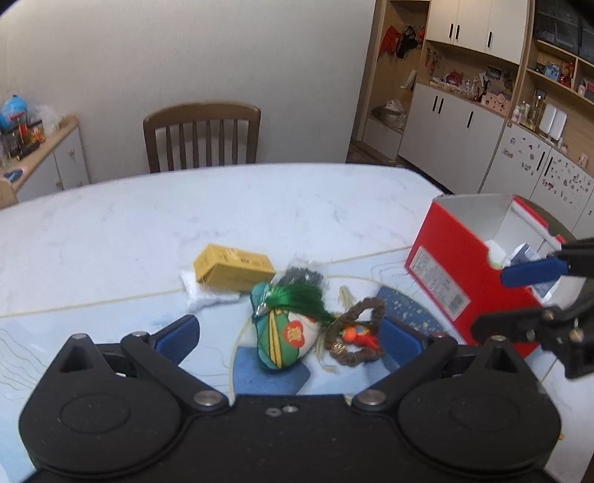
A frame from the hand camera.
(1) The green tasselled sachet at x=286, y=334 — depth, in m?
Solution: 0.224m.
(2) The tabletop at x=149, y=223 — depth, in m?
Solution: 0.367m.
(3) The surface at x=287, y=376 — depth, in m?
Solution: 0.229m.
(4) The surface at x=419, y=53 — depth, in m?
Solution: 2.075m.
